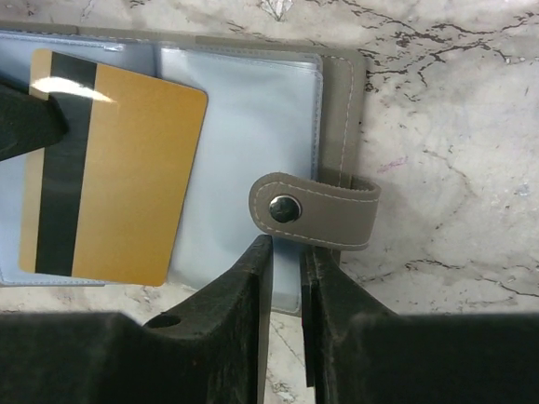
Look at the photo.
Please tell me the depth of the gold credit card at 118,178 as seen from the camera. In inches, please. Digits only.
5.7
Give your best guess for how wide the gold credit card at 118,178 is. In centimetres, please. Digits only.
5.4
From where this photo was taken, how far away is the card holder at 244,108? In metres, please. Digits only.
0.138
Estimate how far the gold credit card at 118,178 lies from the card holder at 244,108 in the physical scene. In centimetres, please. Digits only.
5.2
